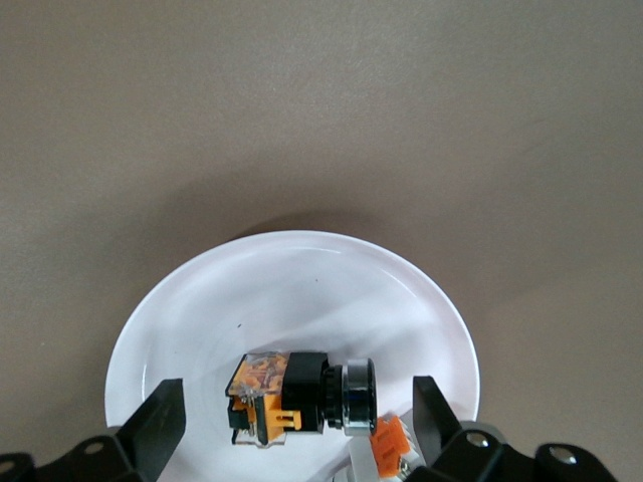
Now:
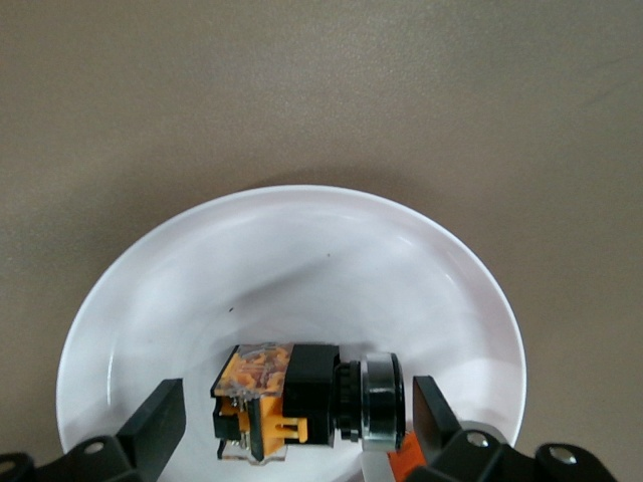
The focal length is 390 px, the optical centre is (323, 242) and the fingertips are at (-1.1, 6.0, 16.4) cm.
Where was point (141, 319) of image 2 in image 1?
[167, 336]
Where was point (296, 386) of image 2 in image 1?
[292, 386]
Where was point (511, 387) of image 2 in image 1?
[468, 382]
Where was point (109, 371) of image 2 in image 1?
[143, 377]
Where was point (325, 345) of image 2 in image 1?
[315, 353]
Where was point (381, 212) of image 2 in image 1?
[357, 247]
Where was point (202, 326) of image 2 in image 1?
[216, 340]
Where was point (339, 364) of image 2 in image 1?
[327, 367]
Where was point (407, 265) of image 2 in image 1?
[381, 287]
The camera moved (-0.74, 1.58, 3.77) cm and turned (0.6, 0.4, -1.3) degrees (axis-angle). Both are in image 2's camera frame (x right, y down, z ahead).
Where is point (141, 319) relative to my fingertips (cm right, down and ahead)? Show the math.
Same point in image 1: (167, 336)
Lens distortion: small
With the camera's turn undone = (167, 336) rotated by (-0.6, -0.4, 1.3) degrees = (161, 337)
Parallax in x = 161 - 141 = 20 px
Pixels from centre = 161 - 323 = -162 px
Depth = (focal length × move right - pixels from centre × move ahead) / parallax = (390 × (-0.74) - (-162) × 3.77) / 20 = (-288.6 - (-610.74)) / 20 = 322.14 / 20 = 16.1 cm
Right of the camera = (x - centre x) × depth / focal length = (141 - 323) × 16.1 / 390 = -7.5 cm
Down from the camera = (y - centre y) × depth / focal length = (319 - 242) × 16.1 / 390 = 3.2 cm
From the fingertips = (right, down, depth) - fingertips = (-7.5, 3.2, 16.1) - (-1.1, 6.0, 16.4) = (-6.4, -2.8, -0.3) cm
Between the fingers? no
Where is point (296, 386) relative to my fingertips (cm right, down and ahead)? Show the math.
Same point in image 1: (292, 386)
Lens distortion: small, but the shift is too small to rely on once the turn is undone
Depth ≈ 13.6 cm
Right of the camera = (x - centre x) × depth / focal length = (296 - 323) × 13.6 / 390 = -0.9 cm
Down from the camera = (y - centre y) × depth / focal length = (386 - 242) × 13.6 / 390 = 5.0 cm
From the fingertips = (right, down, depth) - fingertips = (-0.9, 5.0, 13.6) - (-1.1, 6.0, 16.4) = (0.2, -1.0, -2.8) cm
Between the fingers? maybe
